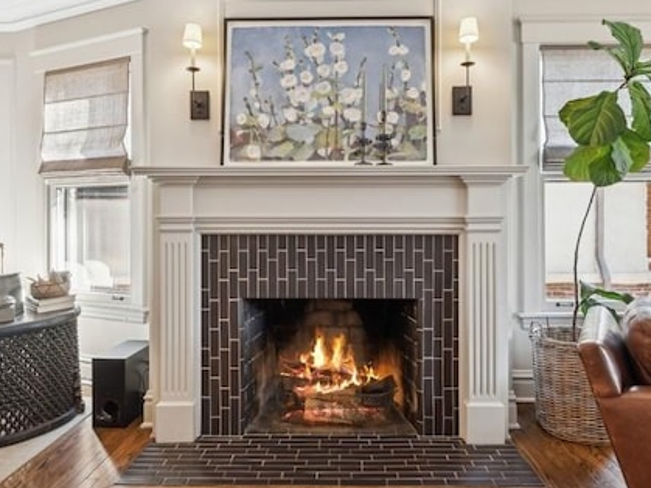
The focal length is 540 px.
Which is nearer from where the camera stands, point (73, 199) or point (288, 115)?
point (288, 115)

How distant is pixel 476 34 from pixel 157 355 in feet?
7.79

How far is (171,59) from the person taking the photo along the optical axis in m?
2.92

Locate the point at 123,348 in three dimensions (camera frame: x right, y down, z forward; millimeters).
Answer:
(-1219, 631, 3258)

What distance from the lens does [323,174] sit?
2.74 m

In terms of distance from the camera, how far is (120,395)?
3.04 metres

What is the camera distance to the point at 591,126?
2592mm

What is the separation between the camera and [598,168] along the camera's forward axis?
8.75 ft

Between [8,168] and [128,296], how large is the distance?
140 centimetres

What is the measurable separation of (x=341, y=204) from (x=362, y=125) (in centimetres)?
46

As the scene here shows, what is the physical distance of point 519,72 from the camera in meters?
3.34

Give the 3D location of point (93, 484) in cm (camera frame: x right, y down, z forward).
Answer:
(-104, 107, 244)

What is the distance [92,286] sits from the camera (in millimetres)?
3796

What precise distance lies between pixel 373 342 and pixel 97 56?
2.67m

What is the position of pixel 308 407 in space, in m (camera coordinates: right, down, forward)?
(-0.10, 0.96, 3.18)

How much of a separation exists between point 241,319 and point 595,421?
1945 millimetres

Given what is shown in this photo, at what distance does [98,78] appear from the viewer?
11.9 ft

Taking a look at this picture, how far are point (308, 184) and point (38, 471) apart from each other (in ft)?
6.21

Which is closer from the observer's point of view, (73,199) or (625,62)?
(625,62)

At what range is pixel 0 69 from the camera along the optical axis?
3.97 meters

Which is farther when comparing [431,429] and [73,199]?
[73,199]
